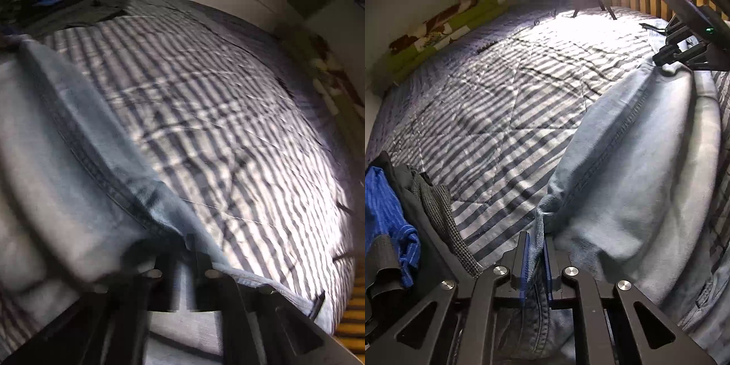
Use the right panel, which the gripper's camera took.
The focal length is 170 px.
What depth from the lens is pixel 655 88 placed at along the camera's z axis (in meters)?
0.17

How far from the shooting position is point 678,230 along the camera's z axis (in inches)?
5.49

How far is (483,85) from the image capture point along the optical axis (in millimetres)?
278

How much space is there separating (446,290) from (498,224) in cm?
12.0

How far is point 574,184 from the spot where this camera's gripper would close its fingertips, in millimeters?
54

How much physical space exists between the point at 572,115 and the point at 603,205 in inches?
4.72

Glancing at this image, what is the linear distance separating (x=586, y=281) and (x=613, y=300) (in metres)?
0.02

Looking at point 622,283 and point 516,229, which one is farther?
point 516,229

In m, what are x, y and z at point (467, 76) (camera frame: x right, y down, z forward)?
(-0.179, -0.251, 0.316)

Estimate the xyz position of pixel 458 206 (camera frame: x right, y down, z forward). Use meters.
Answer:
(-0.111, 0.030, 0.195)

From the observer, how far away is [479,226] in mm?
180

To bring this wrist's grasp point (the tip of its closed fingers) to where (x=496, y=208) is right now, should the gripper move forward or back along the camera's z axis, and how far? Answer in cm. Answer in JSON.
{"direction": "forward", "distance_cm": 5.5}

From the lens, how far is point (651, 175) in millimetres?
150

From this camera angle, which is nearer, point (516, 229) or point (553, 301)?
point (553, 301)

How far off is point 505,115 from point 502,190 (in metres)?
0.11

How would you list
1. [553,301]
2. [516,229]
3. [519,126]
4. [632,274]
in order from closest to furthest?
1. [553,301]
2. [632,274]
3. [516,229]
4. [519,126]

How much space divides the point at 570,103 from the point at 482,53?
358 millimetres

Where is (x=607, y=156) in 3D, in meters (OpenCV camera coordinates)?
(0.056, -0.024, 0.154)

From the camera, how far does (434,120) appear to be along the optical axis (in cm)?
28.2

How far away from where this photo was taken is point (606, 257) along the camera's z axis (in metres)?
0.13

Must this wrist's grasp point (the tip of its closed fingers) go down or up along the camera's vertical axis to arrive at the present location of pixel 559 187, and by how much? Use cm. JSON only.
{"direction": "up", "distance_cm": 3.7}

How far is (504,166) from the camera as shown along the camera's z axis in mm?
200

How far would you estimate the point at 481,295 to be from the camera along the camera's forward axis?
0.185 ft

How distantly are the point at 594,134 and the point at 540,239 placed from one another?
0.330ft

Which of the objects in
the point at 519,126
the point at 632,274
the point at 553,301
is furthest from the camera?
the point at 519,126

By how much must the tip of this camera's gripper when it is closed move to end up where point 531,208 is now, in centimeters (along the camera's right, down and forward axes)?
(-0.5, -1.5, 4.7)
